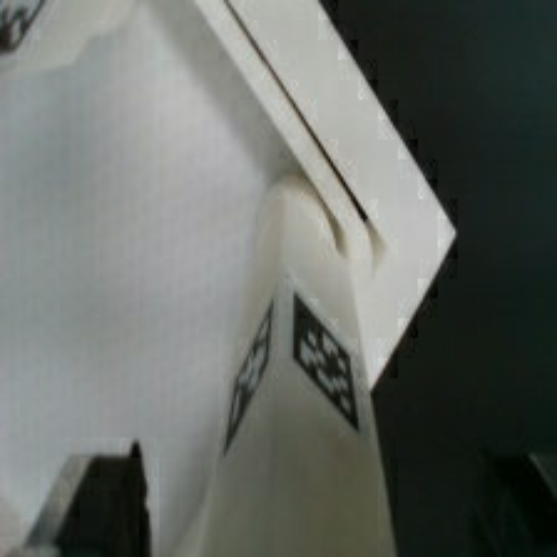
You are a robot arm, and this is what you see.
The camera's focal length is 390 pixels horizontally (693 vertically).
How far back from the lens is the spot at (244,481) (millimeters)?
77
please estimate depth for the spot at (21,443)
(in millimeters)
195
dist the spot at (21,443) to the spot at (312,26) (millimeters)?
179
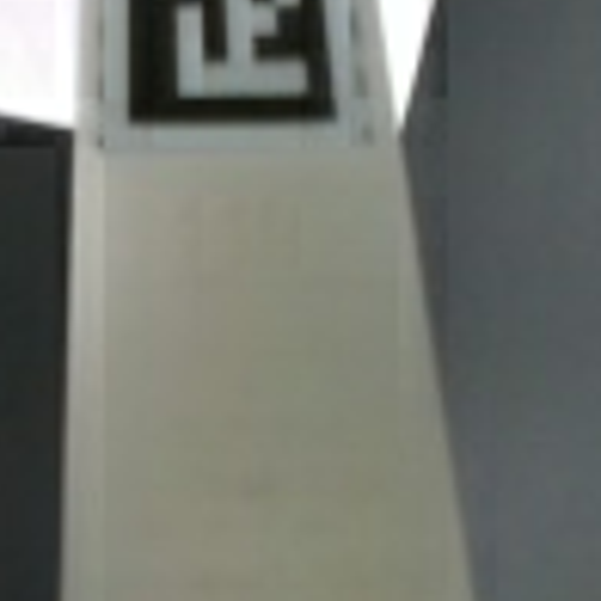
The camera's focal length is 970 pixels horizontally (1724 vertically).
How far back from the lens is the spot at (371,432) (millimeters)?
80
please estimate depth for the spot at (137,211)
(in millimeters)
87
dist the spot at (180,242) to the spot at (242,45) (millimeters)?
17
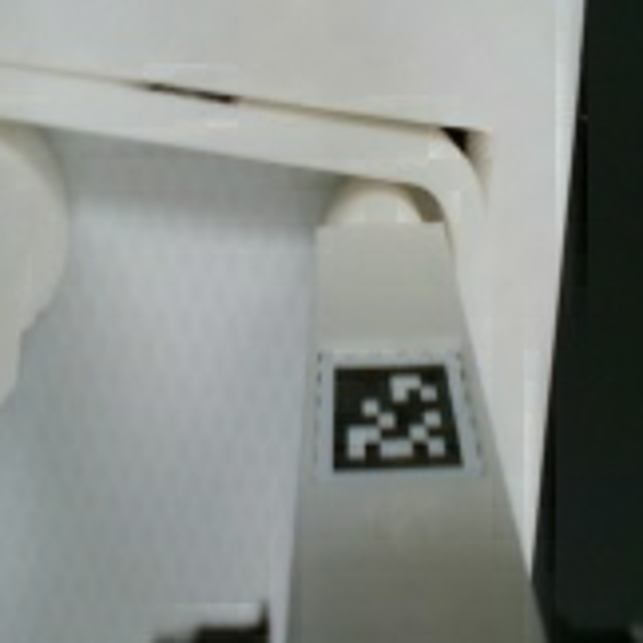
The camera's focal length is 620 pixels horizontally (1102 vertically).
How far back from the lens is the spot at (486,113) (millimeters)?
150
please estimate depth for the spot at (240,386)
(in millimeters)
191
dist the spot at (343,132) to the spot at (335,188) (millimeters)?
29
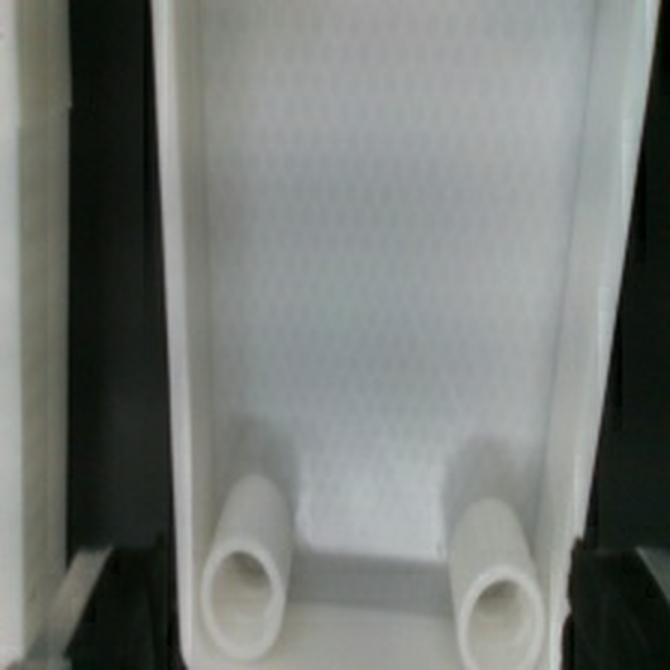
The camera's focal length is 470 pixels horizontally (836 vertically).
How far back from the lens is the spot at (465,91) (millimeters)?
172
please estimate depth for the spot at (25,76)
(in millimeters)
157
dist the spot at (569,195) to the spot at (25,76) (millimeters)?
193
